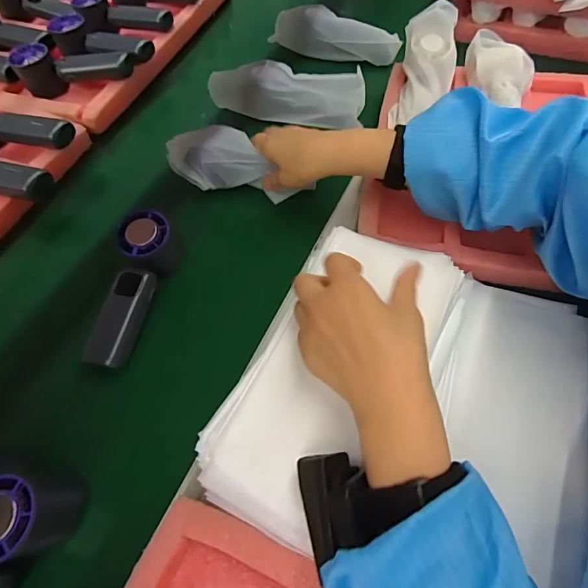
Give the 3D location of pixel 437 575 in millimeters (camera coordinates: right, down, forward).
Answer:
(70, 134, 213)

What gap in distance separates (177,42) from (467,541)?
0.729 m

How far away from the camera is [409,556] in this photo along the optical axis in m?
0.216

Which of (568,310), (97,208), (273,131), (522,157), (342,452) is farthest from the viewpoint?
(97,208)

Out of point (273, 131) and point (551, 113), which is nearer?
point (551, 113)

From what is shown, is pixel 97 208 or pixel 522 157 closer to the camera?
pixel 522 157

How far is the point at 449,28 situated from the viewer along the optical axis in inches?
19.96

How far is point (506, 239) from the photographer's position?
404 millimetres

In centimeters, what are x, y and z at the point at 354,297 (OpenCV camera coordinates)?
(4.3, 0.1, 29.5)

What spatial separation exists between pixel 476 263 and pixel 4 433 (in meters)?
0.467

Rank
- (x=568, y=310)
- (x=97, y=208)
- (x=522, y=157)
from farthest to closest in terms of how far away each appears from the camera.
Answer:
(x=97, y=208) → (x=568, y=310) → (x=522, y=157)

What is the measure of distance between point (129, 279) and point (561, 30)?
2.191ft

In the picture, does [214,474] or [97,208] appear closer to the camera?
[214,474]

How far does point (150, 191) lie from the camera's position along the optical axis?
20.22 inches

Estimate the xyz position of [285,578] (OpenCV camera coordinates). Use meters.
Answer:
(-0.004, 0.181, 0.293)

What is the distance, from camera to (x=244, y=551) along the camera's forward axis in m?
0.302

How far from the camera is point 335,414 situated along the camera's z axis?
32.2cm

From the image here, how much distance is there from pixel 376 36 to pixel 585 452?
0.563 metres

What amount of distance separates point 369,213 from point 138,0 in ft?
1.845

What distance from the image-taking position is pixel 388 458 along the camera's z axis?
10.22 inches

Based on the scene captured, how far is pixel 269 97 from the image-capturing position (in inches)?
21.24

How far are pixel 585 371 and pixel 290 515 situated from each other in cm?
27.3

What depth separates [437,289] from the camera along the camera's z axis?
368 mm
